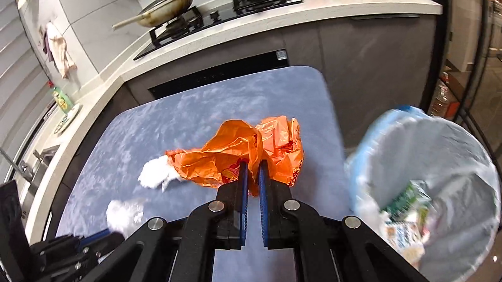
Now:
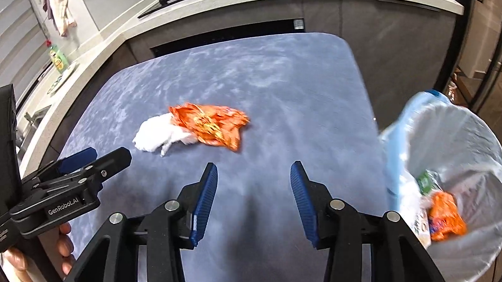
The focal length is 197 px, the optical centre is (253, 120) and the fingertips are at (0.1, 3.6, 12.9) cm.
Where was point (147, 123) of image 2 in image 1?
[148, 164]
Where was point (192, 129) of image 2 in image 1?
[184, 170]
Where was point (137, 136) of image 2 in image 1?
[141, 175]
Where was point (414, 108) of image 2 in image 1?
[379, 130]
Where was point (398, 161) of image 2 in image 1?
[356, 184]
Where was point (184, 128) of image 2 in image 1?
[177, 169]
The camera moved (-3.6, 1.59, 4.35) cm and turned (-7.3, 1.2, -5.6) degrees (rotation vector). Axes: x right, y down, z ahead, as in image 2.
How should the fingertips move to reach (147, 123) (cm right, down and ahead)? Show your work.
Match in image 1: (148, 164)
Lens distortion: too large to triangulate
Estimated depth ≈ 24.1 cm
Right of the camera ≈ -14.5 cm
Down from the camera ≈ 0.4 cm
From the fingertips = (right, down, depth) − fingertips = (-14.5, 0.4, 24.1) − (0.1, 3.6, 12.9) = (-14.6, -3.2, 11.2) cm
Is that point where the fingertips would close? no
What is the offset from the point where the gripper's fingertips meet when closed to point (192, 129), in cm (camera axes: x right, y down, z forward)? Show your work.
Match in image 1: (184, 170)
Lens distortion: too large to triangulate
Estimated depth ≈ 21.4 cm
Right of the camera ≈ -6.8 cm
Down from the camera ≈ 1.0 cm
From the fingertips = (right, down, depth) − fingertips = (-6.8, 1.0, 21.4) − (0.1, 3.6, 12.9) = (-6.9, -2.6, 8.5) cm
Is that point where the fingertips would close? no
